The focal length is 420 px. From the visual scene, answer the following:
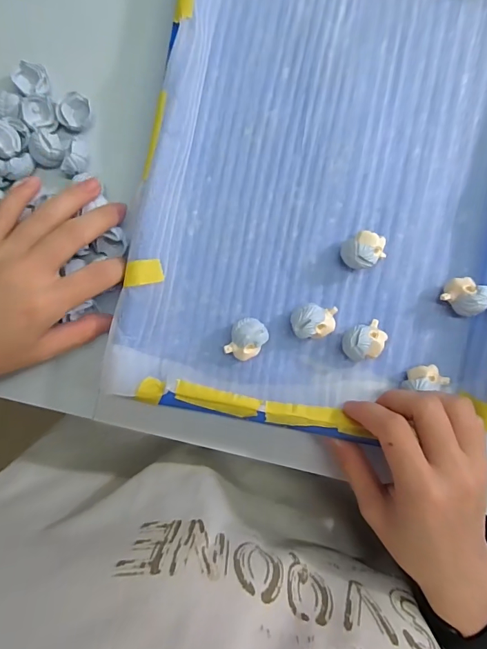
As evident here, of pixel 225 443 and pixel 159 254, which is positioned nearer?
pixel 159 254

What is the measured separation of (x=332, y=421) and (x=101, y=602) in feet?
0.523

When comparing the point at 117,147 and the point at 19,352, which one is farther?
the point at 117,147

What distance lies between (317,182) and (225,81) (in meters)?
0.094

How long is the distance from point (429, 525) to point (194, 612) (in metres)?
0.129

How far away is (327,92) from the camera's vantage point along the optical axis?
28.5 centimetres

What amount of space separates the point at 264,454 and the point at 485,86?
0.296 metres

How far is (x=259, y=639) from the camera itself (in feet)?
0.653

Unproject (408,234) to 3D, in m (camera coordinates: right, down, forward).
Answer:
(0.112, -0.061, 0.285)

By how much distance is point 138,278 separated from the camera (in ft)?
0.871

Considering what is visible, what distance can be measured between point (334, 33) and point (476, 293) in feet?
0.650

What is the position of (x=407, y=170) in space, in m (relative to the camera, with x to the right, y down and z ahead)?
(0.111, -0.104, 0.284)

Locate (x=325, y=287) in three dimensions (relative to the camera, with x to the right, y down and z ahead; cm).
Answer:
(5.6, -2.5, 28.8)

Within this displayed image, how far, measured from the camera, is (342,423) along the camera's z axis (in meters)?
0.265

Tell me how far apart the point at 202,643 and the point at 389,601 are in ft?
0.413

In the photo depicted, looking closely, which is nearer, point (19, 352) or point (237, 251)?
point (19, 352)

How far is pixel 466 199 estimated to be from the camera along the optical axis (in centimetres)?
28.6

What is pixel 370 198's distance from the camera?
28.4cm

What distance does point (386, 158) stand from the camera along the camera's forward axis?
28.4 centimetres

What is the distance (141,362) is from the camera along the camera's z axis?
0.272 meters

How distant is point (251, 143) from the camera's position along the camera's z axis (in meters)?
0.289
